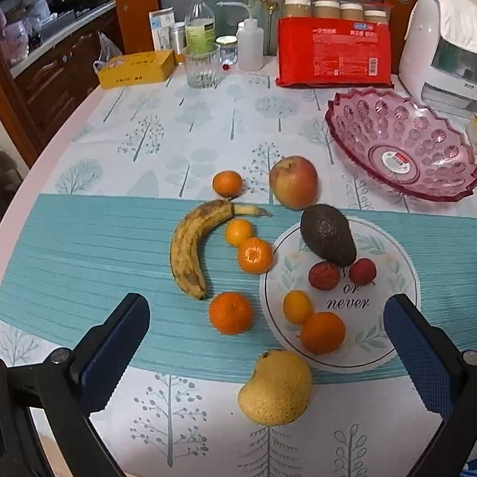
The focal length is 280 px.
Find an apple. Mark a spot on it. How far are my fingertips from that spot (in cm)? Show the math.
Where the fingertips would meet: pixel (262, 290), depth ≈ 13.1 cm
Apple: pixel (294, 181), depth ≈ 34.5 cm
Forward = object depth − fingertip depth = 34.5 − 13.1 = 21.4 cm
Right of the fingertips ≈ 3.8 cm
Down from the fingertips ≈ -7.8 cm
Straight-line distance = √(forward² + right² + down²) = √(21.4² + 3.8² + (-7.8)²) = 23.1 cm
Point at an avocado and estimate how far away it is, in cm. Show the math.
Pixel: (328, 234)
Edges: (317, 203), (335, 265)
Size in pixels = √((335 − 317)² + (265 − 203)²) = 65 px
Actual size ≈ 7.5 cm
Distance = focal length × actual size ÷ size in pixels = 280 × 7.5 ÷ 65 = 32.3 cm
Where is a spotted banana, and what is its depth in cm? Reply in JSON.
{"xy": [192, 248], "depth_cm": 31.3}
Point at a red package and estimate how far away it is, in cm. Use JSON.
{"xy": [334, 53], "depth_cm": 51.7}
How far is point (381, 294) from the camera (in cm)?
31.3
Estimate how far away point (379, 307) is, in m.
0.30
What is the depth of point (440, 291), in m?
0.31
